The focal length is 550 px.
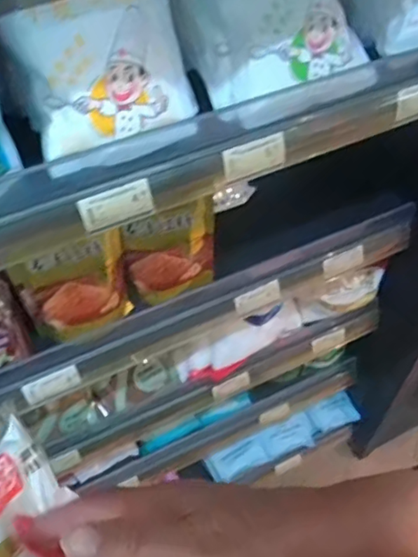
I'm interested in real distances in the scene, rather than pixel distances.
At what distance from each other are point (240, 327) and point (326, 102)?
1.261ft

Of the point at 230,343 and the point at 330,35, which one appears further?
the point at 230,343

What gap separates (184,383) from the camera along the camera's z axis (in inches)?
33.98

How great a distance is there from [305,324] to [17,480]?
63.7 cm

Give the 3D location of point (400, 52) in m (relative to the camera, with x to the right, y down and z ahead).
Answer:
(0.197, -0.232, 0.557)

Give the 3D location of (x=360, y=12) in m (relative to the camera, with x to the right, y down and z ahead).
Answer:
(0.159, -0.279, 0.570)

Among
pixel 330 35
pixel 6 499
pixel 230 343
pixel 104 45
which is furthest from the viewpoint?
pixel 230 343

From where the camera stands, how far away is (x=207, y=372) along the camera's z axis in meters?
0.844

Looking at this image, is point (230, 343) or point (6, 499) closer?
point (6, 499)

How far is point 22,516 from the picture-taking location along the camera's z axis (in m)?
0.344

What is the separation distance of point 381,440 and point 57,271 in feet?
3.063

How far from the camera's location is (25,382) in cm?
64.7

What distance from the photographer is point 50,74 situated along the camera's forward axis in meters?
0.438

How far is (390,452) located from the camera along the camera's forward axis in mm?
1364

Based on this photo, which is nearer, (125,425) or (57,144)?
(57,144)

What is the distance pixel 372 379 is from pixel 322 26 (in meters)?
0.852

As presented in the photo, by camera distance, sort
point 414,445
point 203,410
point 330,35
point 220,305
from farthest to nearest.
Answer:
point 414,445
point 203,410
point 220,305
point 330,35

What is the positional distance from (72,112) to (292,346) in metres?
0.589

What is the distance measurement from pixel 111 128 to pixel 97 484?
0.749 meters

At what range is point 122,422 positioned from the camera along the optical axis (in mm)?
856

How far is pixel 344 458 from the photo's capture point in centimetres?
137.4

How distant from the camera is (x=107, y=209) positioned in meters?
0.492

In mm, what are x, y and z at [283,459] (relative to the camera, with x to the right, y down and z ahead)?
(165, 399, 1214)
